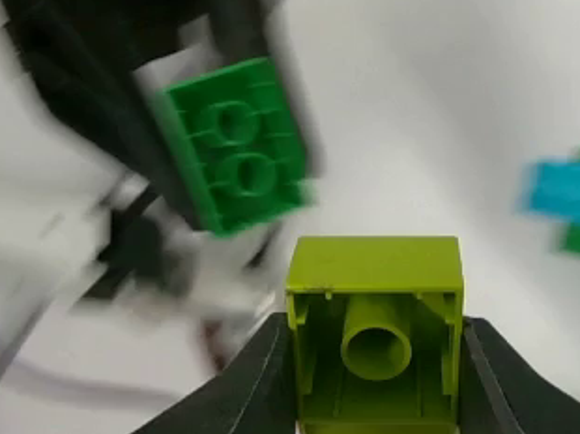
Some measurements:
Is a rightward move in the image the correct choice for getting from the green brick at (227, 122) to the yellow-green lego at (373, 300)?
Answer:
yes
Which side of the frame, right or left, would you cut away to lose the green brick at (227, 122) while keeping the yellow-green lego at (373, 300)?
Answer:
left
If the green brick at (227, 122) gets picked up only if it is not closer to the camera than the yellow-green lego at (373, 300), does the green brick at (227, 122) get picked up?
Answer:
yes
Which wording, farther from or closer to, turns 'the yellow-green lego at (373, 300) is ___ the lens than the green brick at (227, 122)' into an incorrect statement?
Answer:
farther from
